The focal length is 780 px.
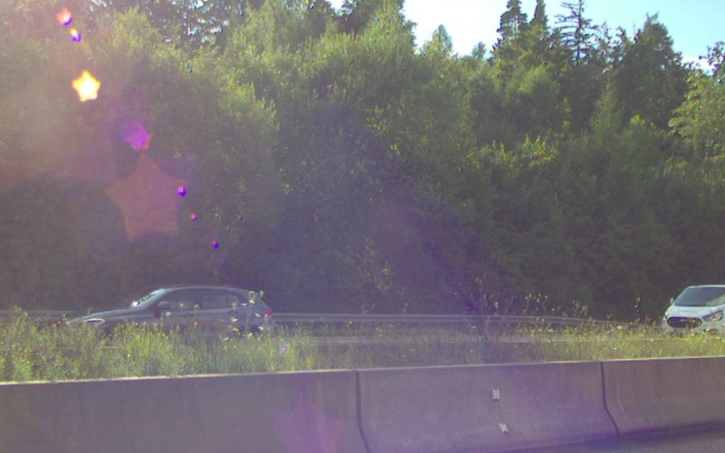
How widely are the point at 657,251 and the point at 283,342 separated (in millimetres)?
44754

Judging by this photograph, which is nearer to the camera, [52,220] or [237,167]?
[52,220]

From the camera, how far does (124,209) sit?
1085 inches

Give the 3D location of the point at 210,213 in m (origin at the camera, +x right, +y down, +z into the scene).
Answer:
(-5.90, -0.49, 29.98)

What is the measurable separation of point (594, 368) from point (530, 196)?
117ft

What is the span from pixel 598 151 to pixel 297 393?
144 ft

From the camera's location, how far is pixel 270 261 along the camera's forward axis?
1350 inches

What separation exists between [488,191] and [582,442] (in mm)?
32513

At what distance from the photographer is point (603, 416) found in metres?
9.08

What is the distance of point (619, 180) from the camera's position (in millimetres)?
47345

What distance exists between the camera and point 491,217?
145 feet

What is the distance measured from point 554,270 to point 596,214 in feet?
16.6

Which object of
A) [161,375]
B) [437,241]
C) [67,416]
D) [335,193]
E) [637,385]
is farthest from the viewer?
[437,241]

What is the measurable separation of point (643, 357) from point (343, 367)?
448 centimetres

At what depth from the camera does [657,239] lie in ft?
160

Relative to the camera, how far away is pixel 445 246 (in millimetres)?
38229

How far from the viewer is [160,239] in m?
32.0

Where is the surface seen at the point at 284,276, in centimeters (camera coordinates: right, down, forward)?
(-333, 205, 3307)

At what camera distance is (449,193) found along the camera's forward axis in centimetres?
3757

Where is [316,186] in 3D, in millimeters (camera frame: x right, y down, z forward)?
(-2089, -1682, 34424)

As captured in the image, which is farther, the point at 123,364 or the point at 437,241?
the point at 437,241

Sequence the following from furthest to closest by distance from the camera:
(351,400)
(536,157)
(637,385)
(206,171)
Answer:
(536,157)
(206,171)
(637,385)
(351,400)
